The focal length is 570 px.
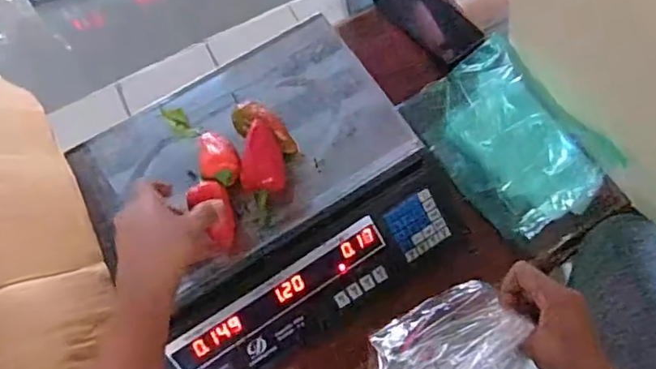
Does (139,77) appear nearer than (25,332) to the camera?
No

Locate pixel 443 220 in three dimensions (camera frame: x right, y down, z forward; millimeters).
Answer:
(130, 40, 621)

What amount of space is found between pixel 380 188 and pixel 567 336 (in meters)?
0.24

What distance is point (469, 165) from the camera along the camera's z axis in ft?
2.19

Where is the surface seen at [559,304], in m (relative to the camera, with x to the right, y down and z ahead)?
(0.196, 0.101, 0.462)

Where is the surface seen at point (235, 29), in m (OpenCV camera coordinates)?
(-0.201, -0.349, 1.301)

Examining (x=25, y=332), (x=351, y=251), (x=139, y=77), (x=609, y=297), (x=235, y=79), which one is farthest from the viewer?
(x=139, y=77)

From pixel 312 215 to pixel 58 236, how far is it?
22.8 centimetres

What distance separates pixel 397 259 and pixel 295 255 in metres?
0.11

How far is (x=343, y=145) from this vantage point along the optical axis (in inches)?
24.04

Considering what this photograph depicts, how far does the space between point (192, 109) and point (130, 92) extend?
66.8 centimetres

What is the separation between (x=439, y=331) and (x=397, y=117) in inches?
8.98

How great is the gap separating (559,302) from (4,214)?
0.48 m

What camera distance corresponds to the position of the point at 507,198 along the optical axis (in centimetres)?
63.1

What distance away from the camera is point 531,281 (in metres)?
0.48

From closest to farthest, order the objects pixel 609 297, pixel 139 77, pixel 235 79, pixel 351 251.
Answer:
pixel 609 297 < pixel 351 251 < pixel 235 79 < pixel 139 77

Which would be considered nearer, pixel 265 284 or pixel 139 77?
pixel 265 284

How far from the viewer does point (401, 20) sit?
0.81 meters

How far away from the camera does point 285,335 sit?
0.61m

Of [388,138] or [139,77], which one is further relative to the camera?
[139,77]

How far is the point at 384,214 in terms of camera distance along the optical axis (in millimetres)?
603

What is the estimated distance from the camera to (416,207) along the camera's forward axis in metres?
0.61

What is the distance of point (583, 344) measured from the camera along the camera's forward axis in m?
0.44
